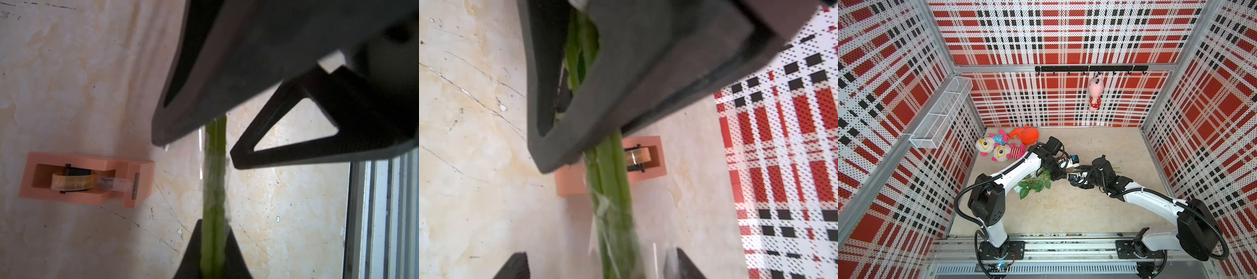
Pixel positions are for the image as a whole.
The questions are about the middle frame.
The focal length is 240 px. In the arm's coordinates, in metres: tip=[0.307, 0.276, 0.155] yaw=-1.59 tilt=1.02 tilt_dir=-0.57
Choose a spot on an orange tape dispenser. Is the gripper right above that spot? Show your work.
Orange tape dispenser: at (659, 162)
Going straight down, the gripper lands at: (595, 271)
Error right in the image ≈ 0.160 m
Error up in the image ≈ 0.082 m
Image right, in the arm's axes = (cos(yaw), sin(yaw)) = (cos(-1.59), sin(-1.59)) = (-0.019, -1.000)
Image up, in the arm's axes = (-sin(yaw), cos(yaw)) = (1.000, -0.019)
Move = error right × image right + error up × image up = 0.160 × (-0.019, -1.000) + 0.082 × (1.000, -0.019) = (0.079, -0.162) m
New position = tip + move = (0.307, 0.276) + (0.079, -0.162) = (0.386, 0.114) m
Length of the move = √(0.079² + (-0.162)²) = 0.180 m
Lined up (within 0.02 m)? 0.180 ≥ 0.02, so no
